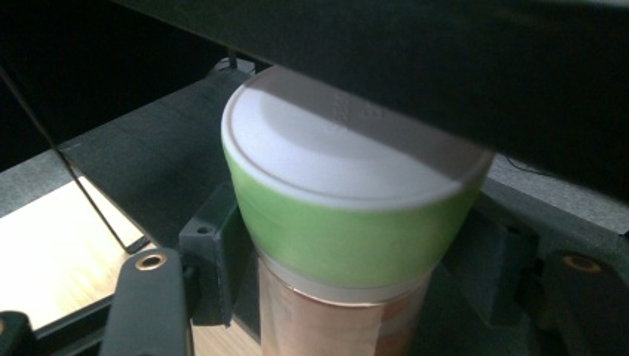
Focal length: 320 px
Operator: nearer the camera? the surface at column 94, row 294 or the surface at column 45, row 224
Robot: Closer: the surface at column 94, row 294
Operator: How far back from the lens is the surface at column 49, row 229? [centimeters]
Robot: The surface at column 49, row 229 sits about 39.8 centimetres away.
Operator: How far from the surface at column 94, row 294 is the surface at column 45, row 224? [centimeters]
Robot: About 13.9 centimetres apart.
